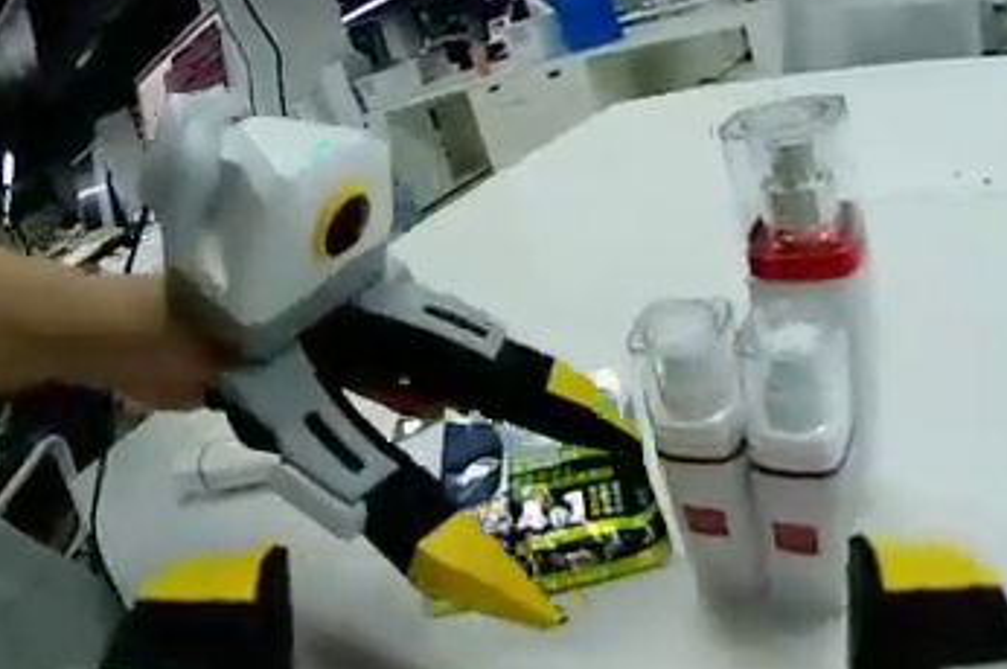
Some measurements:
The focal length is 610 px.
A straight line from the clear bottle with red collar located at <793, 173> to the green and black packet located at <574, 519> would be 184 mm long.
